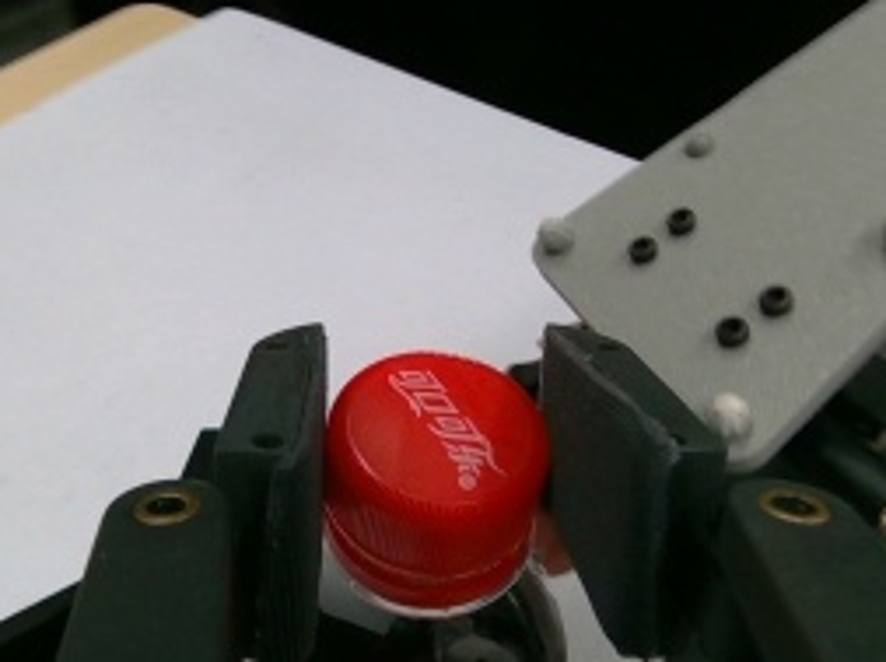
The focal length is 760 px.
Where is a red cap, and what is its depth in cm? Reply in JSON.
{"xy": [435, 432], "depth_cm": 9.8}
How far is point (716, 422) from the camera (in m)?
0.105
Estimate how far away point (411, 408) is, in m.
0.100
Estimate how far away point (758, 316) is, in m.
0.108
